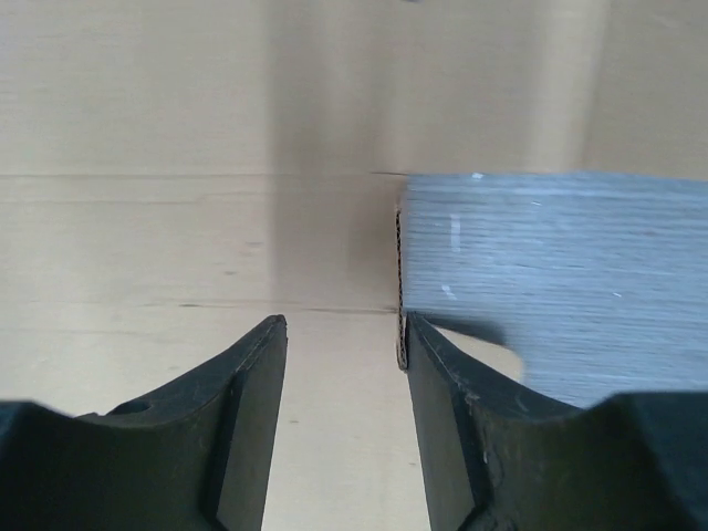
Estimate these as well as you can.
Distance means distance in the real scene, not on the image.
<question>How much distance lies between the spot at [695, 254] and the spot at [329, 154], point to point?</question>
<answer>15.6 cm</answer>
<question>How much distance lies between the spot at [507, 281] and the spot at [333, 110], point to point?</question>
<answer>10.2 cm</answer>
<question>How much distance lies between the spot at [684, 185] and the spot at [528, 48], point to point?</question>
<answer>8.2 cm</answer>
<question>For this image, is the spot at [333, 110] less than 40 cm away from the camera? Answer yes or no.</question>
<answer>yes</answer>
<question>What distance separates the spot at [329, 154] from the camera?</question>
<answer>17.3 cm</answer>
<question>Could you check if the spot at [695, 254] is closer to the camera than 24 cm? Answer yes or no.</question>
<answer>yes</answer>
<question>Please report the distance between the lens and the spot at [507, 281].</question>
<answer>18.8 cm</answer>
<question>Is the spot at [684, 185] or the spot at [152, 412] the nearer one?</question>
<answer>the spot at [152, 412]</answer>
